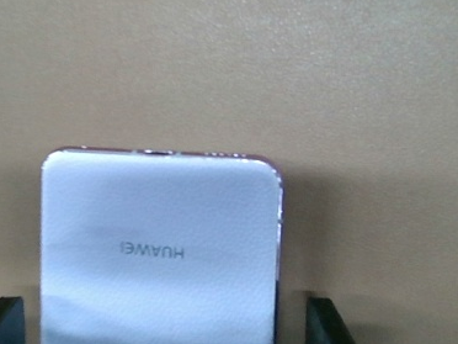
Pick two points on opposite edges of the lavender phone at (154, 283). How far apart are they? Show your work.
Actual size ~ 7.2 cm
Endpoints: (41, 283), (278, 285)
Size in the image = sqrt((278 - 41)**2 + (285 - 283)**2) = 237 px
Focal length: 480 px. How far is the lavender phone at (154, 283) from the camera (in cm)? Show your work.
Depth = focal length * actual size / size in the image = 480 * 7.2 / 237 = 14.6 cm
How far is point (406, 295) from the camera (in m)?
0.15
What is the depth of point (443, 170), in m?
0.14
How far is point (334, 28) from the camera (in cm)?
14.6
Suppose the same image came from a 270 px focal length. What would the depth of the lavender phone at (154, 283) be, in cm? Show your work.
Depth = focal length * actual size / size in the image = 270 * 7.2 / 237 = 8.2 cm
